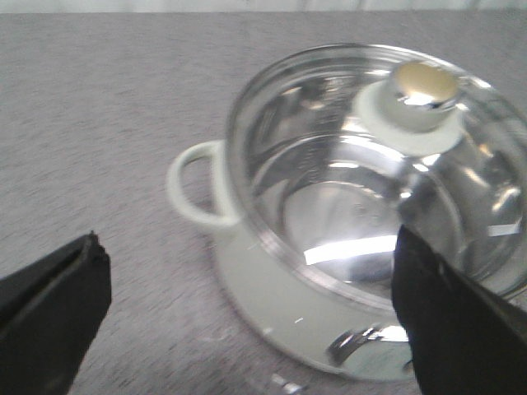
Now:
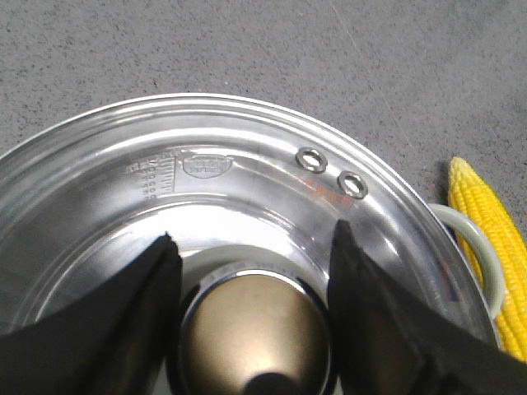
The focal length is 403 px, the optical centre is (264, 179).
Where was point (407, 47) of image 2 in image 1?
[495, 75]
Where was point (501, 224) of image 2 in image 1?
out of view
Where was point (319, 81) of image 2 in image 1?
hidden
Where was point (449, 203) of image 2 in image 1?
out of view
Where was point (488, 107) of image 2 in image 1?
out of view
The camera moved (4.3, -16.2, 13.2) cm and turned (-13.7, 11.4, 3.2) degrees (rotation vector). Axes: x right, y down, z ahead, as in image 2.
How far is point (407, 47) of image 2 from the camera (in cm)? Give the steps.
Match in image 1: (495, 75)
Lens distortion: small
With the camera's turn undone = (495, 75) rotated by (13.7, -11.4, -3.2) degrees = (406, -33)
Parallax in y = -33 - 47 = -80 px
Pixels from centre = -33 - 179 = -212 px
Depth = (focal length * move down - pixels from centre * move ahead) / parallax = (403 * (-16.2) - (-212) * 13.2) / (-80) = (-6528.6 - (-2798.4)) / (-80) = -3730.2 / (-80) = 46.6 cm
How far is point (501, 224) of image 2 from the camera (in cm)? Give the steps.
Match in image 1: out of view, so can't triangulate
Depth by eye ≈ 33.2 cm
